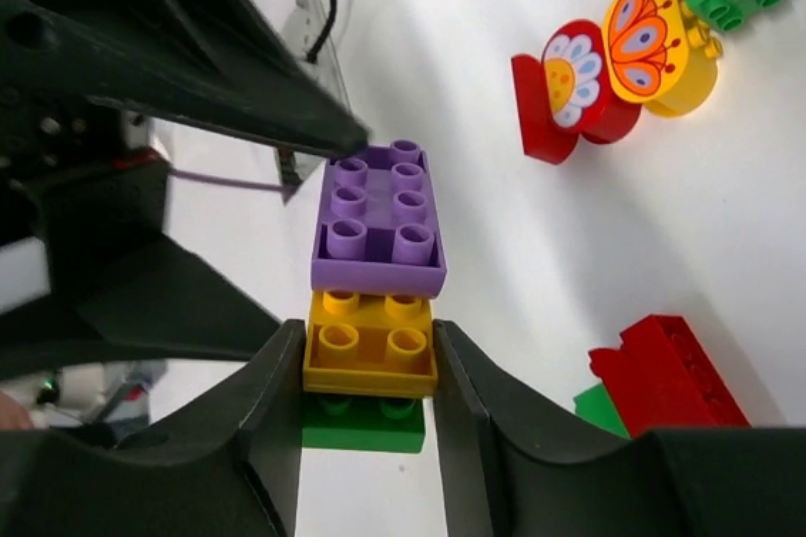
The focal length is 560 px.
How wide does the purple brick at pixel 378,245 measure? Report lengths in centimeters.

About 3.0 cm

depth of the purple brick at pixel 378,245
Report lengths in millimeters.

About 139 mm

